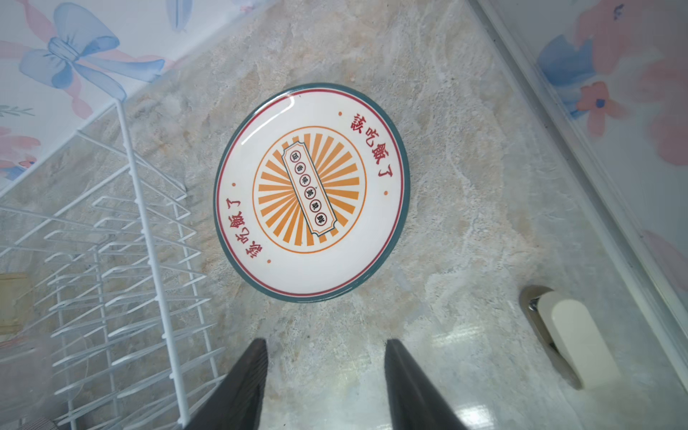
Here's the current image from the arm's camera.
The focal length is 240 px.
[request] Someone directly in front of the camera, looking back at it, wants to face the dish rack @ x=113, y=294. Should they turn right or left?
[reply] right
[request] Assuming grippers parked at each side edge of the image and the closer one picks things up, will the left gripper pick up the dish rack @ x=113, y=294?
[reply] yes
